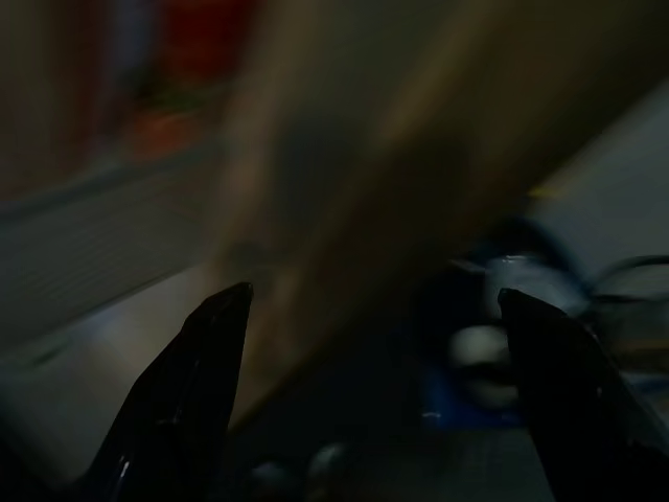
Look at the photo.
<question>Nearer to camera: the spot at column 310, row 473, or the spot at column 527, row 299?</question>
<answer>the spot at column 527, row 299</answer>
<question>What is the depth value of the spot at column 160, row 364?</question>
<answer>7.8 cm</answer>
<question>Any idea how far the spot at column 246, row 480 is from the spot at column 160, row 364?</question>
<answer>79.9 cm</answer>
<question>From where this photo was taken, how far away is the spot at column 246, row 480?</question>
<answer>76.1 cm</answer>
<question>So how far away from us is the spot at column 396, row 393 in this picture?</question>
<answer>85.5 cm</answer>
